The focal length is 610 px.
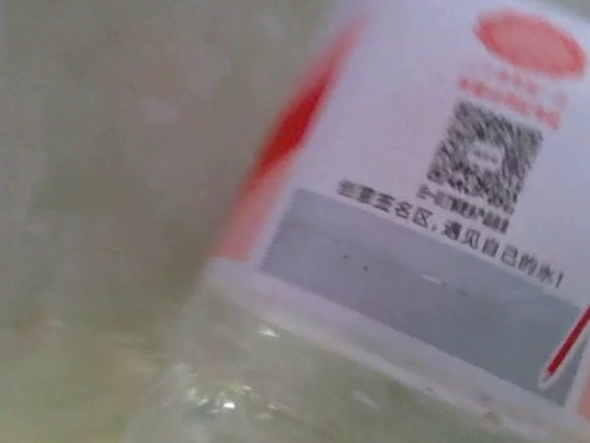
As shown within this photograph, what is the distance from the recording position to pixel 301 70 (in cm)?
13.6

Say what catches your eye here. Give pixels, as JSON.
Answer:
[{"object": "bottle", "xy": [404, 350]}]

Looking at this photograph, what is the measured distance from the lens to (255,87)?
13.5 centimetres

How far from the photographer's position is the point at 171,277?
0.13 metres

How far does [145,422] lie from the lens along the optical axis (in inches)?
4.74

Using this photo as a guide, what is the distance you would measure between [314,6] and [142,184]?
0.06m

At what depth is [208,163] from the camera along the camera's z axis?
131mm

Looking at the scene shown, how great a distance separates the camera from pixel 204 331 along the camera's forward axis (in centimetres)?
12.3

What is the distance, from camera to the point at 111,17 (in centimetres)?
13.1

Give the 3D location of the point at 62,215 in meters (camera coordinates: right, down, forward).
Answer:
(-0.047, -0.001, 0.123)

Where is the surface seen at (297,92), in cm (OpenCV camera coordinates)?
(0.0, -2.7, 13.3)

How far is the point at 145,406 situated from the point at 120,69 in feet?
0.23

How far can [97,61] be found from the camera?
129 millimetres

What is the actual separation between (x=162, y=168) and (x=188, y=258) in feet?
0.07

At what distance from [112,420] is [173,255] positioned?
0.04 meters
